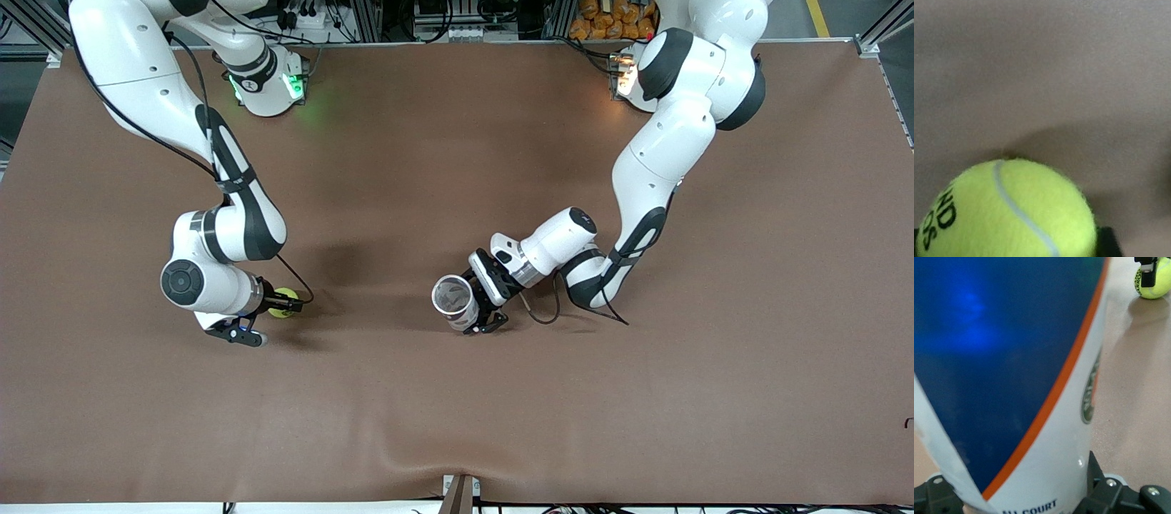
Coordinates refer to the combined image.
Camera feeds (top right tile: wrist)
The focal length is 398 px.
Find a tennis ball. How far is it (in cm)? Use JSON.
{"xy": [1006, 249], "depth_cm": 12.1}
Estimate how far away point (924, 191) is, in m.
0.172
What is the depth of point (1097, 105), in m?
0.161
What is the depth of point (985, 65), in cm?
15.7
